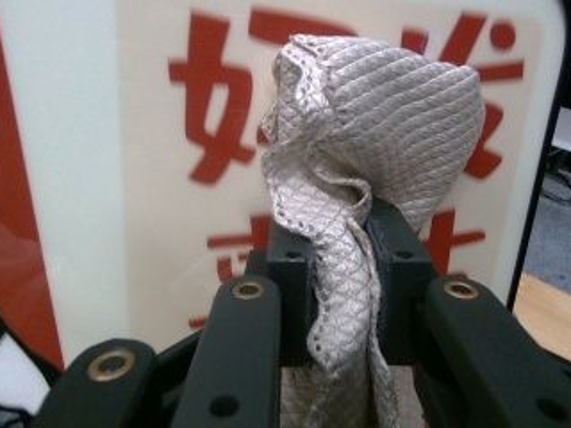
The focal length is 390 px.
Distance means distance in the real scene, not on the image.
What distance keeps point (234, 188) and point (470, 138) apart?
0.188ft

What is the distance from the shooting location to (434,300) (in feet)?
0.225

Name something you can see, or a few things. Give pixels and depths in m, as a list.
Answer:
- beige quilted cloth (372,134): 0.085 m

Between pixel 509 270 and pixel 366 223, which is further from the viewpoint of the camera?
pixel 509 270

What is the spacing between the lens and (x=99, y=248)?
4.02 inches

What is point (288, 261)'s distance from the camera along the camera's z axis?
0.251 feet

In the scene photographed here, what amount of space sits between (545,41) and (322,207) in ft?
0.278

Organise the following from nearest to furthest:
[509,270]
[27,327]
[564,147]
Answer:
[27,327], [509,270], [564,147]

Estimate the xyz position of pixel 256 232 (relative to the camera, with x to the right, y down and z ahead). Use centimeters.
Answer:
(-0.7, 0.4, 9.1)

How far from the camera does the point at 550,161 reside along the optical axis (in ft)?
5.785

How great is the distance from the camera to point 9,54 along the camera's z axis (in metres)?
0.085

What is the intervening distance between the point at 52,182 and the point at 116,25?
40mm

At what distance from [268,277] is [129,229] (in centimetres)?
4.6

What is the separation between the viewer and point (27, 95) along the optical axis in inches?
3.48

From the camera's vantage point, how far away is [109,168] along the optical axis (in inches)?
3.81

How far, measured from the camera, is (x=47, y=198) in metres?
0.096

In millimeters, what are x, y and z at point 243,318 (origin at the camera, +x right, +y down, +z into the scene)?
(-7, 17, 64)

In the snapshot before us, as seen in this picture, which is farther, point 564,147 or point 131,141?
point 564,147
